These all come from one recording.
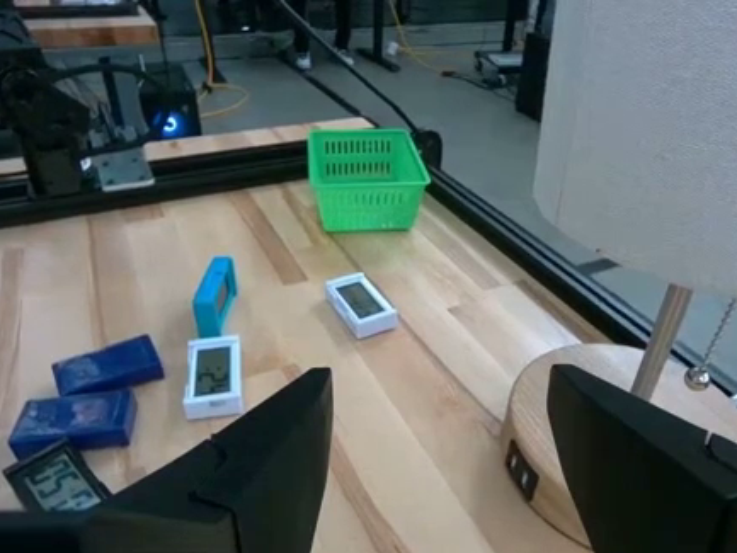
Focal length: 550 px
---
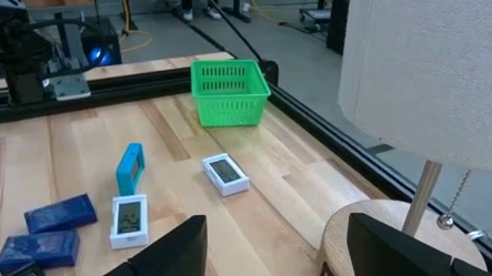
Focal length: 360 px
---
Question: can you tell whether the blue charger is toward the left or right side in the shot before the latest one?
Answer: left

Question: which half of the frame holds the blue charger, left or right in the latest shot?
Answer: left

